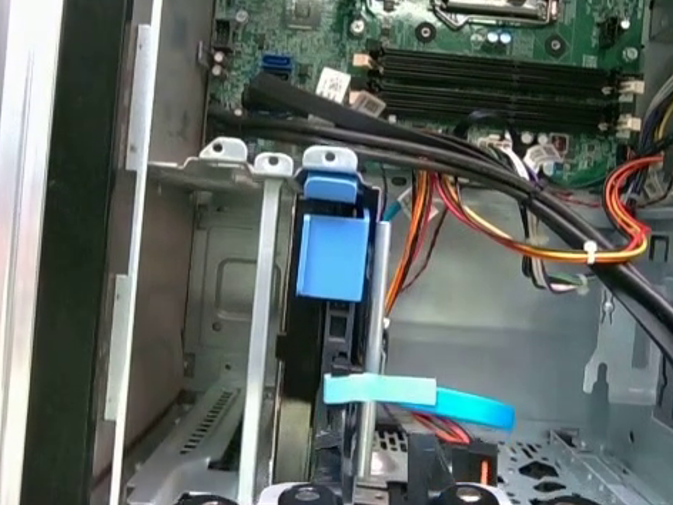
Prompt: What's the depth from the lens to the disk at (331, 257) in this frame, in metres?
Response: 0.180

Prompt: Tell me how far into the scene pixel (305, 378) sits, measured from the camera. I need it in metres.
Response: 0.187

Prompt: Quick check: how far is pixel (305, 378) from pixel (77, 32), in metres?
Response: 0.126

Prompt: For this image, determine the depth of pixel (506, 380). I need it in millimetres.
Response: 337

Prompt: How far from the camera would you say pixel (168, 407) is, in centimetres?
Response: 28.2

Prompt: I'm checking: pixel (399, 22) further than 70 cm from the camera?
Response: nope

